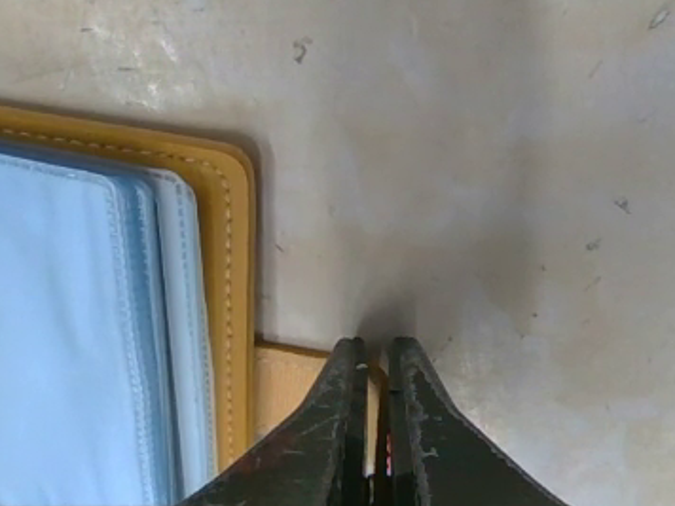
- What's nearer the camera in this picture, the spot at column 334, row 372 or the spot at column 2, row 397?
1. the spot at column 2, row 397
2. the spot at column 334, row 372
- 2.
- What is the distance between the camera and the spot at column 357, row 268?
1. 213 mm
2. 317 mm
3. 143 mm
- 3.
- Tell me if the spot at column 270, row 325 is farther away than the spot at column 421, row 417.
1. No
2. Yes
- 2.
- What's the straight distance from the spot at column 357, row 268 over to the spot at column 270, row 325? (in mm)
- 22 mm
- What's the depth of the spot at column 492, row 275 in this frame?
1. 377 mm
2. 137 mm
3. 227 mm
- 2.
